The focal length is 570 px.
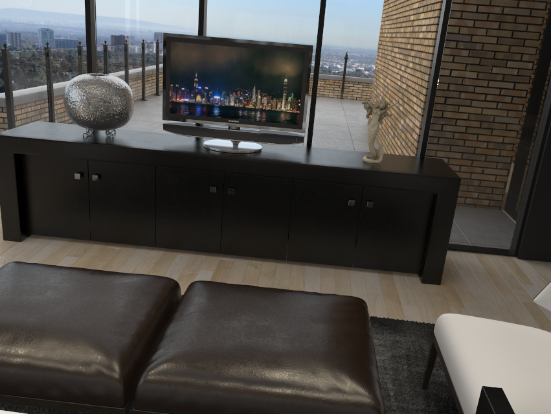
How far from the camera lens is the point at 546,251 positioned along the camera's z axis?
14.5 feet

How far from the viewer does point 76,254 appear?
3848 mm

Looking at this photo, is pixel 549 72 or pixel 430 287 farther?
pixel 549 72

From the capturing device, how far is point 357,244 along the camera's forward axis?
12.8 feet

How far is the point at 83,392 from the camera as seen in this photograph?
184 cm

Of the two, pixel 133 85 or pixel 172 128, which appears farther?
pixel 133 85

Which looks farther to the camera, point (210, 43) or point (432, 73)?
point (432, 73)

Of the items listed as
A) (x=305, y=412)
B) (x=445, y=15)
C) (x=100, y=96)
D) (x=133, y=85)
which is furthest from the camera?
(x=133, y=85)

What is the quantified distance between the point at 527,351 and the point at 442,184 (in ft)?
5.42

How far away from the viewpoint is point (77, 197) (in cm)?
395

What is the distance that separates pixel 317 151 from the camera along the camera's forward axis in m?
4.09

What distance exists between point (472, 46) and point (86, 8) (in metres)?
2.78

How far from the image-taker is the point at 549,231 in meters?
4.37

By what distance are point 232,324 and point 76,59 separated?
121 inches

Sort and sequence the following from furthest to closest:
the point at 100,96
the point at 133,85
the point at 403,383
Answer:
1. the point at 133,85
2. the point at 100,96
3. the point at 403,383

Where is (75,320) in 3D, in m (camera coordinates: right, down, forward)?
(-0.73, 0.41, 2.05)

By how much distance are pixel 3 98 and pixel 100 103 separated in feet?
4.04

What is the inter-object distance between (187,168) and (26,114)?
166 centimetres

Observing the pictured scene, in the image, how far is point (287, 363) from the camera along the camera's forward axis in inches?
74.8

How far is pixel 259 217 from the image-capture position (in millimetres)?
3891

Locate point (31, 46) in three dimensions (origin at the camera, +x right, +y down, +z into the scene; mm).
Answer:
(-1834, -1202, 4389)

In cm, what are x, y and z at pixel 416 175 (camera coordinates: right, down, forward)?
(89, -19, 364)

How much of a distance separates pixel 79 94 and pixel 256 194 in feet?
4.31
